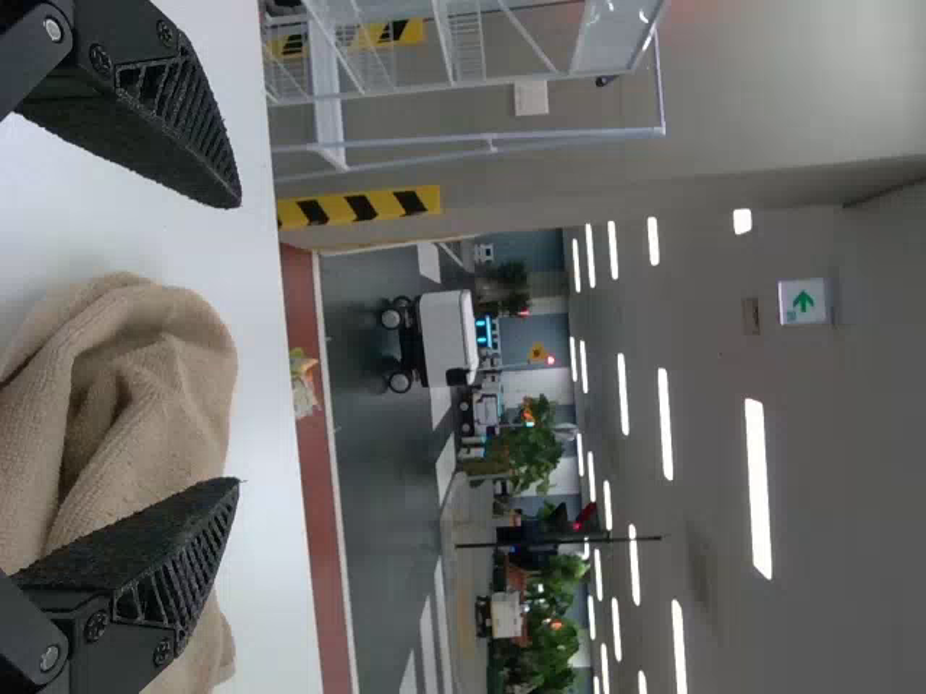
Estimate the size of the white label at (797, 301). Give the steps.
Physical span ~ 24.3 cm
Edges: (779, 303), (828, 300)
Apparent span = sqrt((828 - 779)**2 + (303 - 300)**2) = 49 px
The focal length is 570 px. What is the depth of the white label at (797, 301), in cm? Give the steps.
Distance from the camera = focal length * physical span / apparent span = 570 * 24.3 / 49 = 282.7 cm
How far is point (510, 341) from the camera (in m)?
9.695
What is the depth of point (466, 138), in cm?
178.7
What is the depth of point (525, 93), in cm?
206.5
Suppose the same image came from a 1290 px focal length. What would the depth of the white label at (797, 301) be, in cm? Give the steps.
Distance from the camera = focal length * physical span / apparent span = 1290 * 24.3 / 49 = 639.7 cm
